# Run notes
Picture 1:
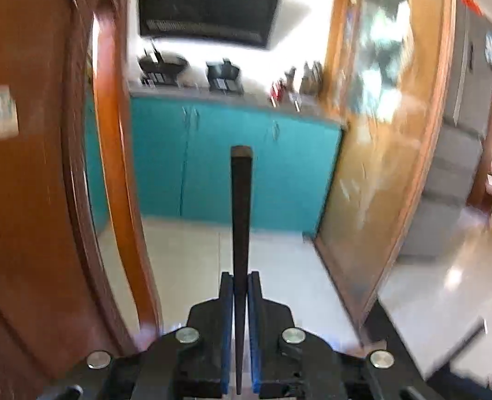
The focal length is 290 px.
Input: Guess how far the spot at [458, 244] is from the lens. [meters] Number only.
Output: 2.10
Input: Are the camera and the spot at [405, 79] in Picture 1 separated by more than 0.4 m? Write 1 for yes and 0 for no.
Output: 1
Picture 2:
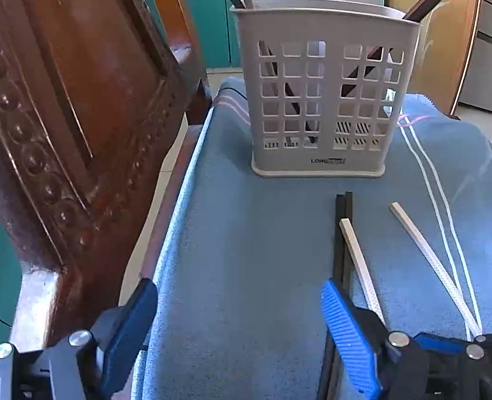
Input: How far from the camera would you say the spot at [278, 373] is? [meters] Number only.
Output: 0.15
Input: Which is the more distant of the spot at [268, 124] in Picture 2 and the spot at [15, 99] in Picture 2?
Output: spot at [268, 124] in Picture 2
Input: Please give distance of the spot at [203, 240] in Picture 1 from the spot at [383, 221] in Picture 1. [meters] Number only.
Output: 0.95
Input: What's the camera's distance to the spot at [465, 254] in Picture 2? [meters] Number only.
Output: 0.19
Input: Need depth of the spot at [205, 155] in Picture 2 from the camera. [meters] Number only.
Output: 0.25
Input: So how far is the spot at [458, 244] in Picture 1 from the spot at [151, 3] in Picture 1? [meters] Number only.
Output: 3.12
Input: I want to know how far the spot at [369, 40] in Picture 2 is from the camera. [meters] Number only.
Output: 0.17
